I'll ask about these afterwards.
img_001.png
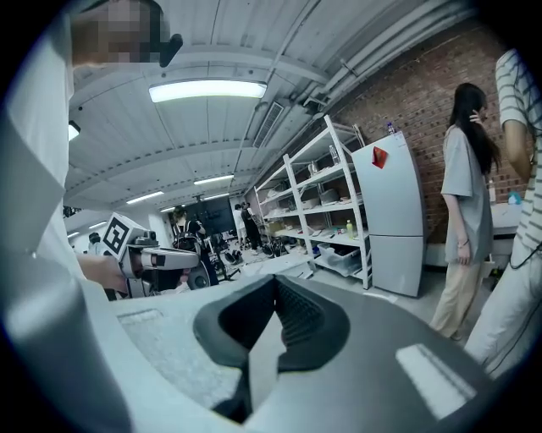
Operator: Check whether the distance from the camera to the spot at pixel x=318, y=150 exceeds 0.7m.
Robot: yes
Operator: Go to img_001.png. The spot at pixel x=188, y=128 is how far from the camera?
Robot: about 1.72m
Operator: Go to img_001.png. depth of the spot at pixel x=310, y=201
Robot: about 2.20m
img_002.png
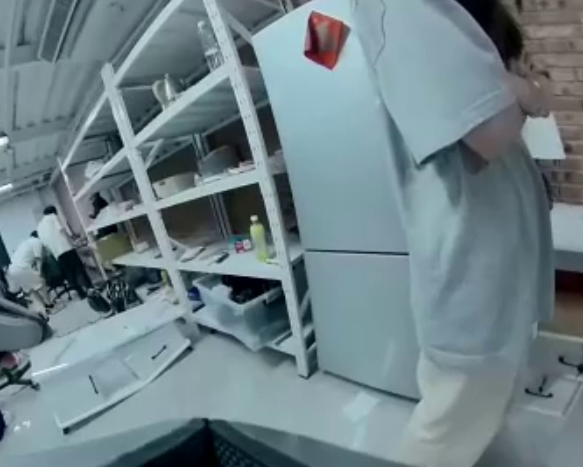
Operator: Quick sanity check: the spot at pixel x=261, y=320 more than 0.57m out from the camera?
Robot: yes
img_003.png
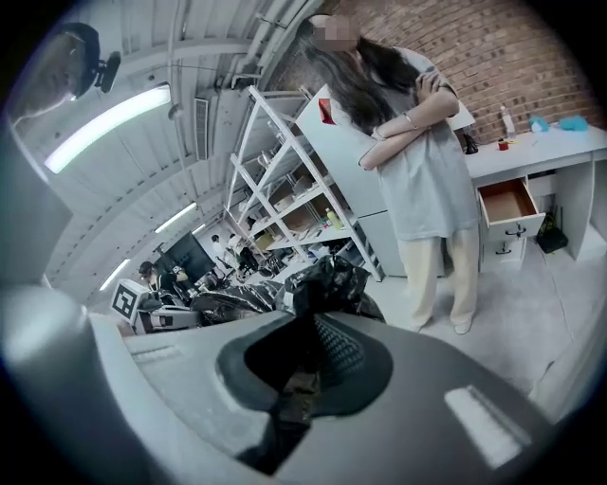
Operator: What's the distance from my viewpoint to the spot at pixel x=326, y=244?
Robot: about 1.68m
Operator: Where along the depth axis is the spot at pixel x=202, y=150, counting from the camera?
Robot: about 1.77m
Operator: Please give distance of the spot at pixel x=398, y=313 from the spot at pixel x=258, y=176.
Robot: about 2.85m
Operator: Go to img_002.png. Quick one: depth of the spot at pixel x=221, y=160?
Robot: about 1.74m
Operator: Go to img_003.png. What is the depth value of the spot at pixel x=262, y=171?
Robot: about 2.38m
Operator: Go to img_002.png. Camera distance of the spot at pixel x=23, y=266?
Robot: about 2.44m
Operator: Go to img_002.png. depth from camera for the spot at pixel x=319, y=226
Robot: about 1.04m
